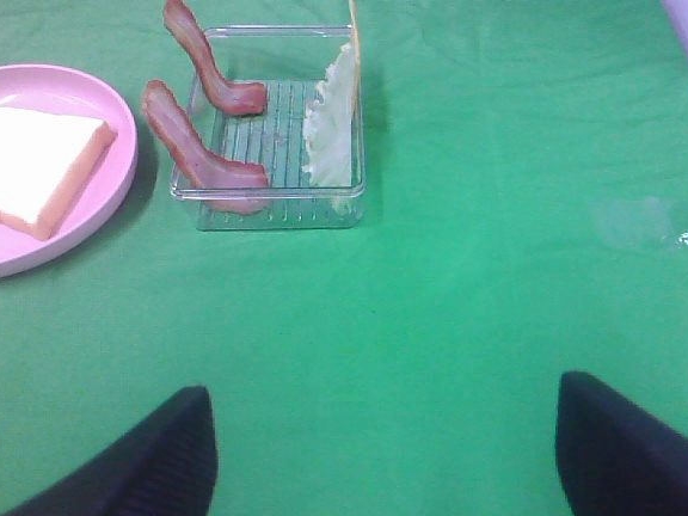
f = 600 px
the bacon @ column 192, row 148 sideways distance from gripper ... left by 4.9 inches
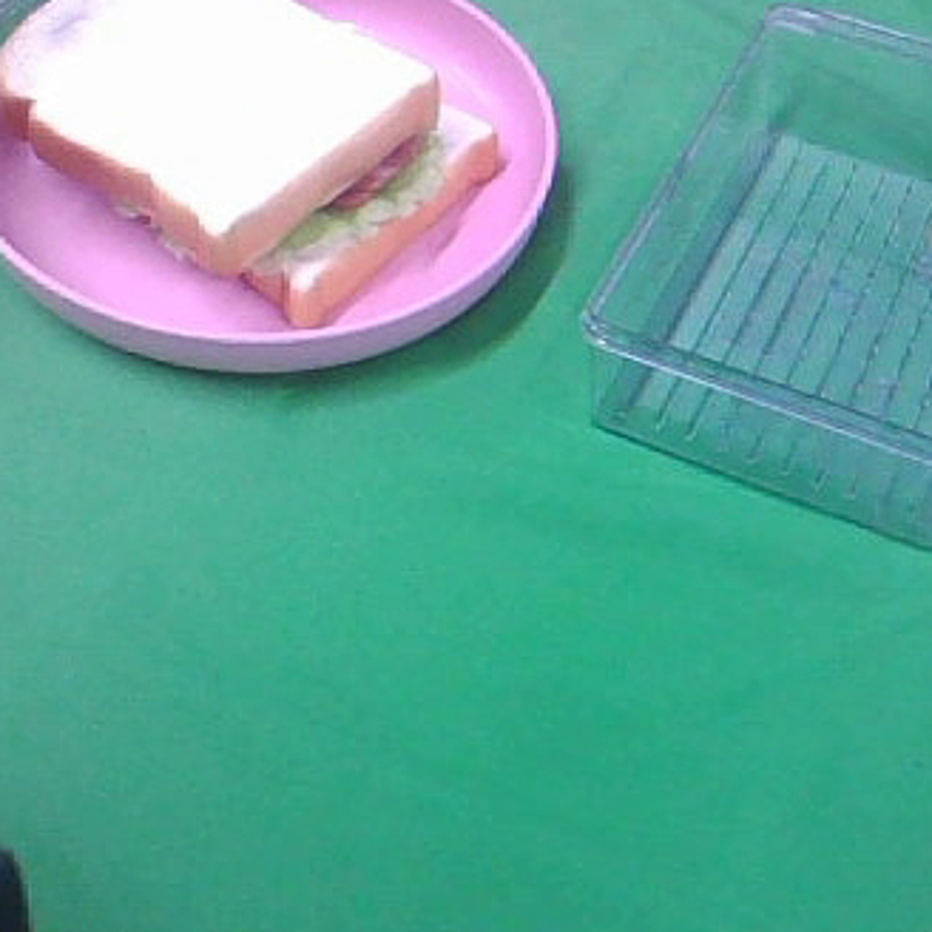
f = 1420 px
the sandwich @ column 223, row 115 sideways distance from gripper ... left by 3.3 inches
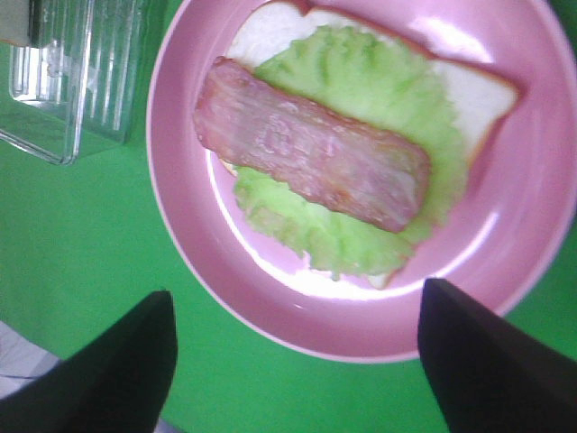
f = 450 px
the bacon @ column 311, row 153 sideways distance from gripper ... right by 0.5 inches
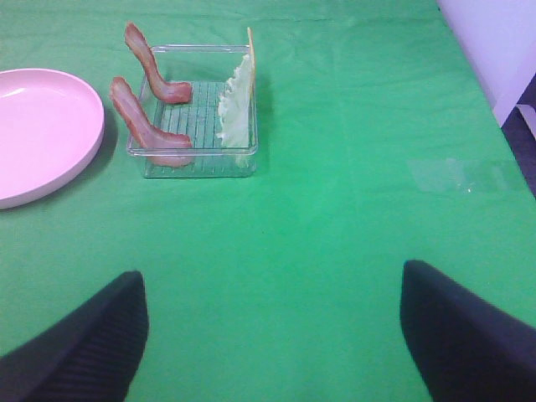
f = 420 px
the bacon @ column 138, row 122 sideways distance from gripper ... left by 5.1 inches
